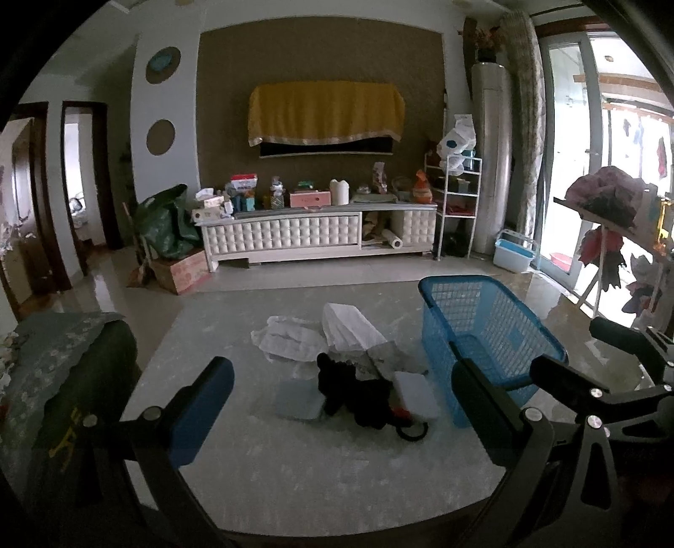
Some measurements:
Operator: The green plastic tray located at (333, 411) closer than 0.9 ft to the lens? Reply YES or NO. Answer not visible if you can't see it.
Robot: not visible
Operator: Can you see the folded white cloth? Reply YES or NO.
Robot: YES
